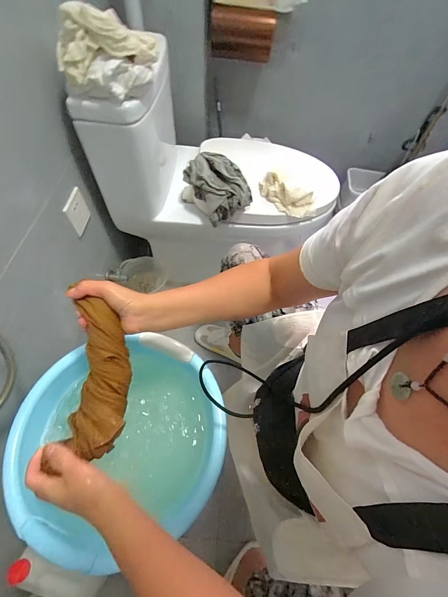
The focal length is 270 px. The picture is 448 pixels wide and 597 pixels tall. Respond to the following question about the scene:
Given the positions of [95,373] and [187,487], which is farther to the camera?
[187,487]

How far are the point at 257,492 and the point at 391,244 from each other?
53.0 centimetres

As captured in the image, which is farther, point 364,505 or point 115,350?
point 115,350

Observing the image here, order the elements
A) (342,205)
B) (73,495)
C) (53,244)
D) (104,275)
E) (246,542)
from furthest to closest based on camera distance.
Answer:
(342,205), (104,275), (53,244), (246,542), (73,495)

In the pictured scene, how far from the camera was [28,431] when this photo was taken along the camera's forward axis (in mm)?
468

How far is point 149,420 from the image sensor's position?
0.527 meters

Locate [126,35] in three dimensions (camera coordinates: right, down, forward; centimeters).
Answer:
(-17.0, -45.9, 47.6)

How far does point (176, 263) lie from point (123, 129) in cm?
50.8

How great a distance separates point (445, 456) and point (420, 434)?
0.018m

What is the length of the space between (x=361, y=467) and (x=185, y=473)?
34.4 cm

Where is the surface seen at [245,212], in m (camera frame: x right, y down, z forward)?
(0.061, -0.245, 0.777)

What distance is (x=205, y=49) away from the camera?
2.949 feet

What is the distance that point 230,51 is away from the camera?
923mm

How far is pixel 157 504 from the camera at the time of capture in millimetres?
444

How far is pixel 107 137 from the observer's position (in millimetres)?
606

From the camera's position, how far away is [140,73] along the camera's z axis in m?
0.520

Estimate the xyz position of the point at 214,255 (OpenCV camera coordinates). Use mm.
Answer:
(-32, -152, 968)

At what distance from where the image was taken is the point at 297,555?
41.3 centimetres

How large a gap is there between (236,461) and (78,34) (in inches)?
35.33

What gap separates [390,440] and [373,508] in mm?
52

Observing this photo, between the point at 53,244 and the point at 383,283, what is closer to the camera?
the point at 383,283

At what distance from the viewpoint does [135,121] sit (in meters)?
0.583

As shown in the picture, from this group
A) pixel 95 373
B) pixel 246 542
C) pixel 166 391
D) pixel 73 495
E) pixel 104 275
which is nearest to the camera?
pixel 73 495
